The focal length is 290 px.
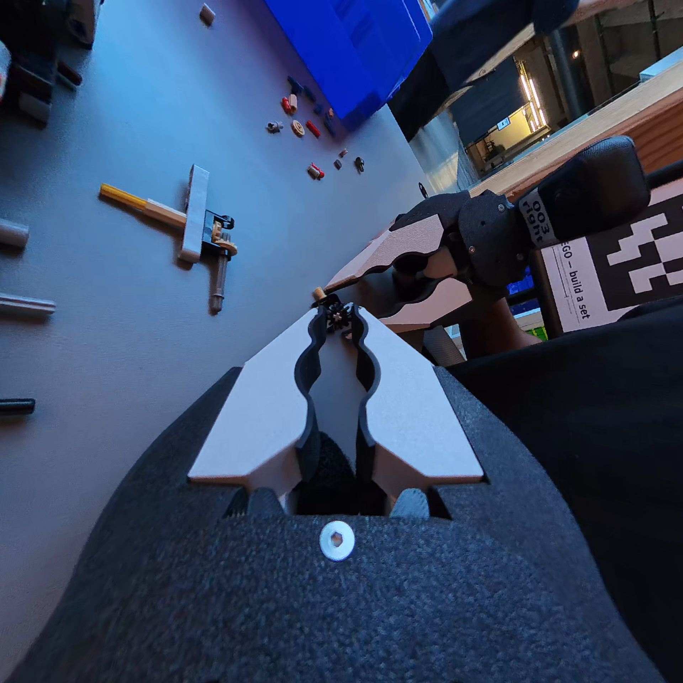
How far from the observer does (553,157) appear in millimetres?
628

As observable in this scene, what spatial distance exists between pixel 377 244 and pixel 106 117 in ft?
0.519

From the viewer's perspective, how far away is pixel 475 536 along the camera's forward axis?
0.166ft

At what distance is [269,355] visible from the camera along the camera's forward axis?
0.331ft

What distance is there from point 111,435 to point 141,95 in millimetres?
169

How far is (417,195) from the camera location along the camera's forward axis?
0.479m

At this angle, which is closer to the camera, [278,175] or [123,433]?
[123,433]

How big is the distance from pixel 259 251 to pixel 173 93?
0.098m

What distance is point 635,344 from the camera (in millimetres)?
223

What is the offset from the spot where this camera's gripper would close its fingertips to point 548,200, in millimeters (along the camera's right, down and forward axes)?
(132, -76, 31)

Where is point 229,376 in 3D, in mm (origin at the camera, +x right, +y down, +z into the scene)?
(-36, 11, 92)

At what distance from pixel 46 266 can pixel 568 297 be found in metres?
0.672

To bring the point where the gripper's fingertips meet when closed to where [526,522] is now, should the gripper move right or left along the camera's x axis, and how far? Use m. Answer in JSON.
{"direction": "right", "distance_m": 0.036}

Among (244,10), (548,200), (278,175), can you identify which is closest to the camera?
(548,200)

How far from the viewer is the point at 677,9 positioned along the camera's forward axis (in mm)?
3672

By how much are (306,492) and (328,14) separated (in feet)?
1.318

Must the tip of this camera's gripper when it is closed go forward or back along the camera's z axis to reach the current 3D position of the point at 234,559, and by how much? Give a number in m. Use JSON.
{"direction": "back", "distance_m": 0.105}

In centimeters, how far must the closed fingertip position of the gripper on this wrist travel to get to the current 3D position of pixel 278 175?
13.4

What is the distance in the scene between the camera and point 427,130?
446.8 centimetres

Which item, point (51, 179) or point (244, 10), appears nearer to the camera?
point (51, 179)

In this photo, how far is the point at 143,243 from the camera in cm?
12.7

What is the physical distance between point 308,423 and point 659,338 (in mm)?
284

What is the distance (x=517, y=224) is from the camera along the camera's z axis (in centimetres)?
22.5

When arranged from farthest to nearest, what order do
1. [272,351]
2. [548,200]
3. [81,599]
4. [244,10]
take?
[244,10] > [548,200] > [272,351] > [81,599]

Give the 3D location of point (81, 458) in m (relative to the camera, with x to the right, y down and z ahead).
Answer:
(-0.084, 0.038, 0.093)

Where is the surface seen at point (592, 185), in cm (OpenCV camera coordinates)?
(13.0, -8.1, 14.8)

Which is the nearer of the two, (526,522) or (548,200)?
(526,522)
